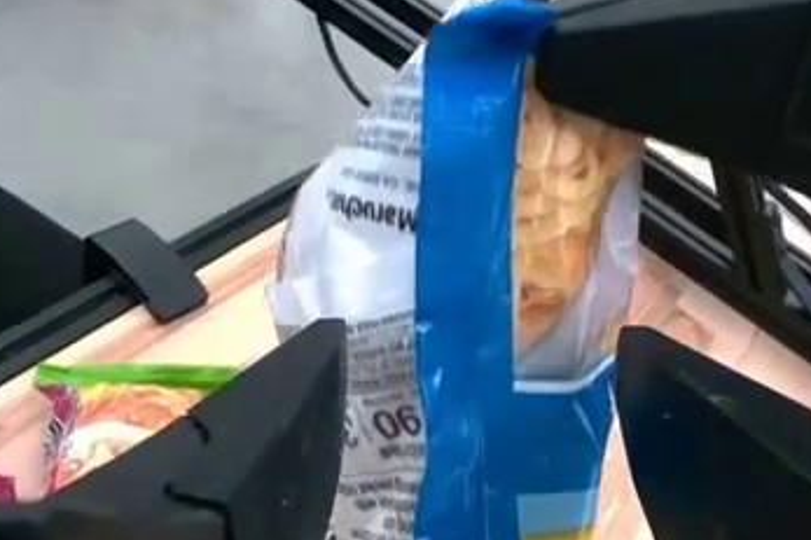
### lateral/vertical alignment correction for the ramen packet @ column 463, row 218
(Unit: inches)
0.1 in left and 0.7 in up

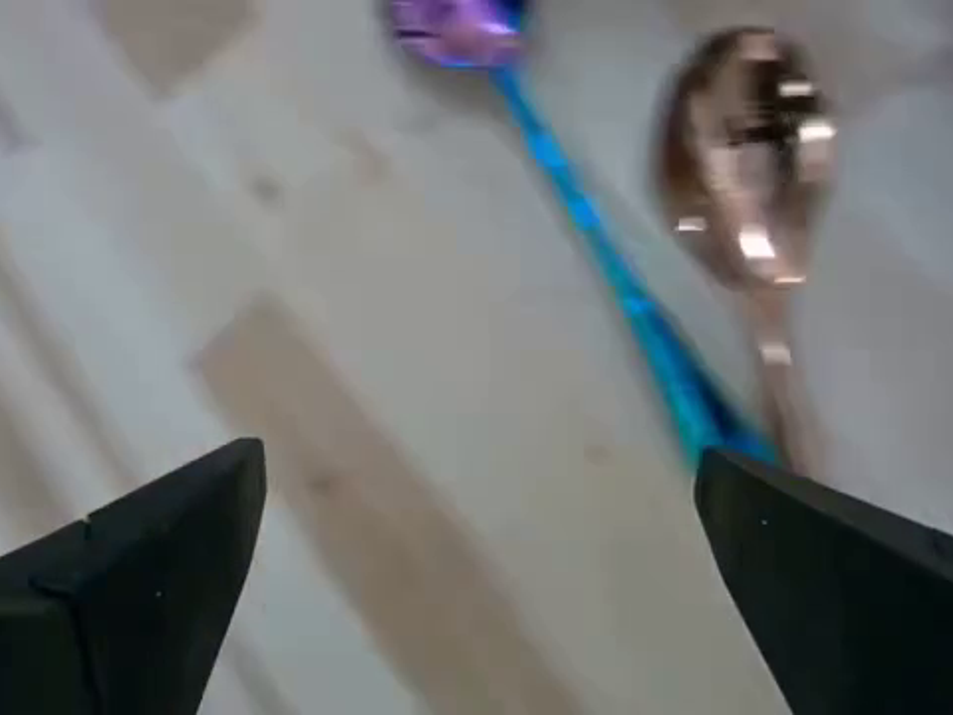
### lateral/vertical alignment correction for the copper spoon @ column 745, row 155
[a] 2.6 in left and 1.9 in up [b] 2.6 in left and 1.9 in down [c] 2.6 in right and 1.9 in up [d] 2.6 in right and 1.9 in down
c

